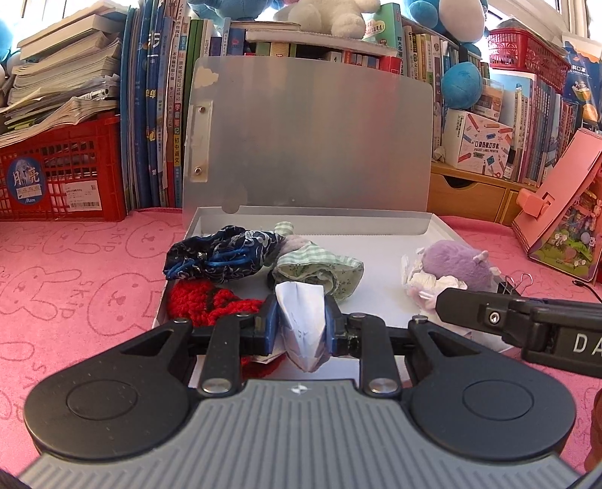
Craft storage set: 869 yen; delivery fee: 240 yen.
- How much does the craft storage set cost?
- 869 yen
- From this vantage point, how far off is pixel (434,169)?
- 15.0 in
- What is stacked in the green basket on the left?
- The basket is red, not green; it holds stacked papers and books.
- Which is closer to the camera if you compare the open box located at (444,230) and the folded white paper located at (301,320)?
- The folded white paper
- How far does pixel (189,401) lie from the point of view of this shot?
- 2.1 in
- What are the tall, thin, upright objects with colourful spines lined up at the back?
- They are books.
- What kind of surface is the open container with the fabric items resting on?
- A pink cloth with cartoon outlines
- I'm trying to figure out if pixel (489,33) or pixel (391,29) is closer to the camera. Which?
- Pixel (391,29)
